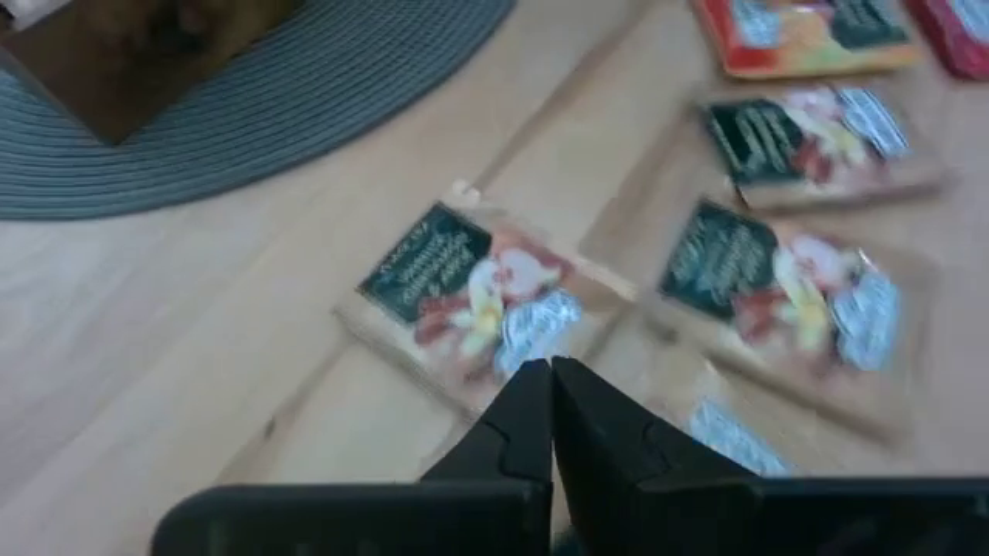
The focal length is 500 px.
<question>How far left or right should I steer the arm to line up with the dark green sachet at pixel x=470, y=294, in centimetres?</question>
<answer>Maybe 1.9 centimetres to the left.</answer>
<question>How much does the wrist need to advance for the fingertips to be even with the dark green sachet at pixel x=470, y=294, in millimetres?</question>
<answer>Something like 53 millimetres.</answer>
